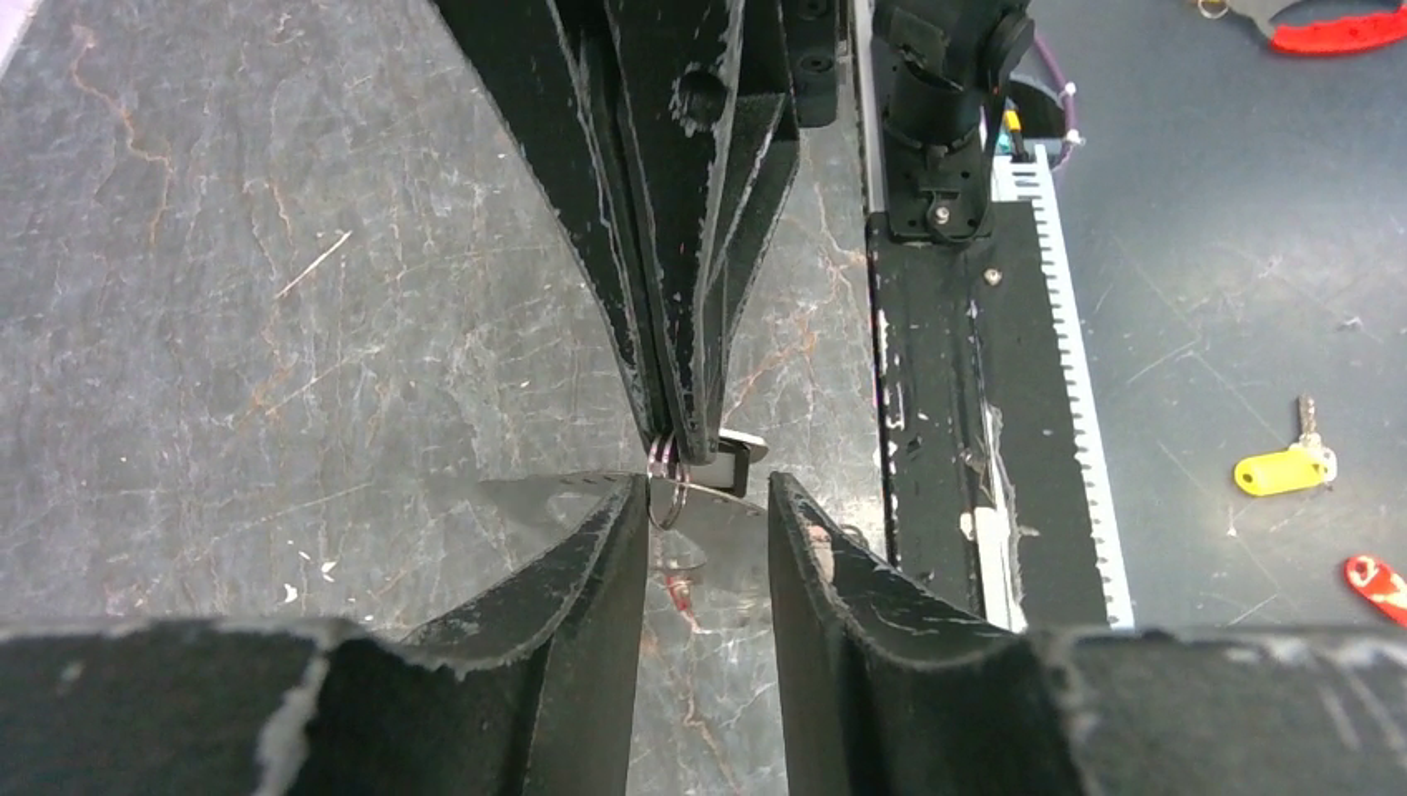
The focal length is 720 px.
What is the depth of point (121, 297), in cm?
50.3
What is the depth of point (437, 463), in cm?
44.6
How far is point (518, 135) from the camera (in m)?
0.116
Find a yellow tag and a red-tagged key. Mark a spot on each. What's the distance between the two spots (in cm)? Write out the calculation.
Yellow tag: at (1273, 473), depth: about 41.1 cm
Red-tagged key: at (1374, 581), depth: about 38.7 cm
Difference across the image: about 6.7 cm
Depth difference = 41.1 - 38.7 = 2.4 cm
Straight-line distance = sqrt(difference across the image^2 + depth difference^2) = sqrt(6.7^2 + 2.4^2) = 7.1 cm
